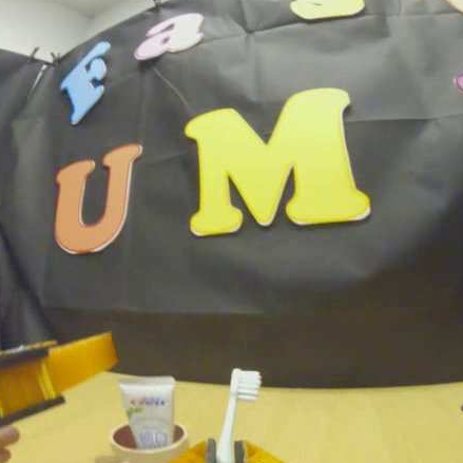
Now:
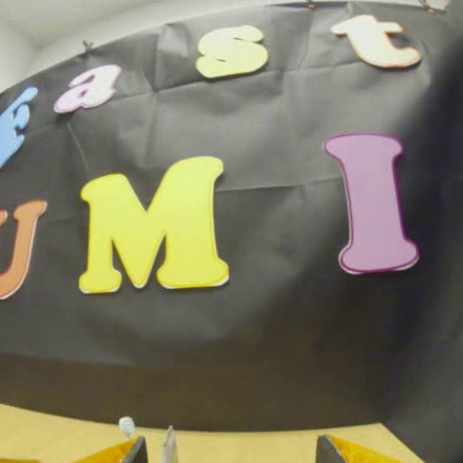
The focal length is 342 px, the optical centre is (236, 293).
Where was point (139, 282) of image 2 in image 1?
[265, 219]
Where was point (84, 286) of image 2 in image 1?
[197, 228]
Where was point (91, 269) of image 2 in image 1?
[204, 209]
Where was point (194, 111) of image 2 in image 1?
[299, 49]
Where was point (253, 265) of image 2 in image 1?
[396, 197]
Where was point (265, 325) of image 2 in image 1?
[412, 264]
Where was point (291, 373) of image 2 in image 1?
[436, 320]
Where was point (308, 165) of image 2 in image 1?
[437, 100]
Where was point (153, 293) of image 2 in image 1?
[282, 231]
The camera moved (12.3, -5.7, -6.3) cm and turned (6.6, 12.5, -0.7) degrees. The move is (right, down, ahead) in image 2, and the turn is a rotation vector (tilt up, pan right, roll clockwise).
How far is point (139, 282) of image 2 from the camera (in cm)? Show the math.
In image 1: (265, 219)
Lens distortion: too large to triangulate
Estimated depth ≈ 70.2 cm
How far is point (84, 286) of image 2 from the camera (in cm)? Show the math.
In image 1: (197, 228)
Lens distortion: too large to triangulate
Estimated depth ≈ 72.8 cm
